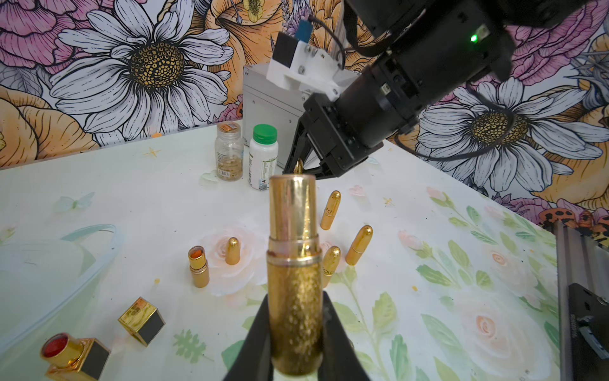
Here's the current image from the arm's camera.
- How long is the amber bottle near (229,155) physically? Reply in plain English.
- I'd say 102 millimeters.
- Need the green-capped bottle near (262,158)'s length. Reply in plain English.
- It measures roughly 114 millimeters.
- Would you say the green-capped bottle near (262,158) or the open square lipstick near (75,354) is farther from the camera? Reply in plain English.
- I'd go with the green-capped bottle.
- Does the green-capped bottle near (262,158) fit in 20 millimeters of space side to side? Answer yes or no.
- No.
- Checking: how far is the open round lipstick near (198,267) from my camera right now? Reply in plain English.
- It's roughly 242 millimeters from the lens.
